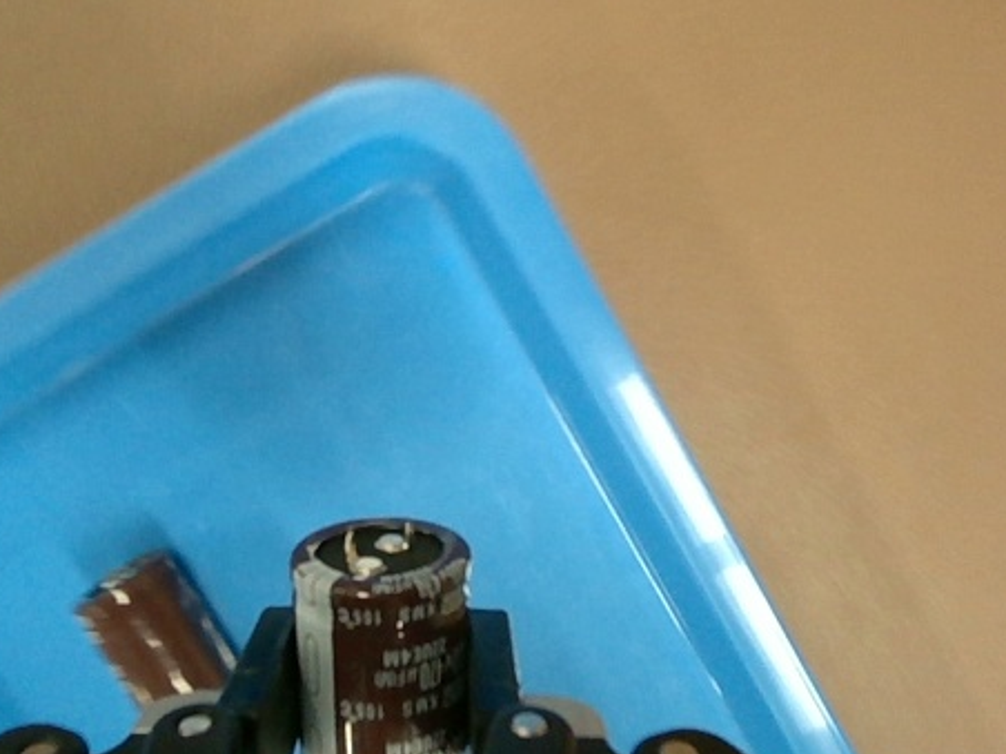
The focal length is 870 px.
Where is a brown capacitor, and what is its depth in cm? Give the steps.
Pixel: (386, 632)
Edges: (300, 683), (467, 678)
Apparent size = √((467 - 300)² + (683 - 678)²) = 167 px
Real size ≈ 2.7 cm
Depth = focal length × real size / apparent size = 870 × 2.7 / 167 = 14.1 cm
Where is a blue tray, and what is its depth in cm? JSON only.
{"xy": [608, 379], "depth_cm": 21.4}
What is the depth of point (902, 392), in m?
0.244
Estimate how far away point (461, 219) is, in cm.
23.5
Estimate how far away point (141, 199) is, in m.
0.246
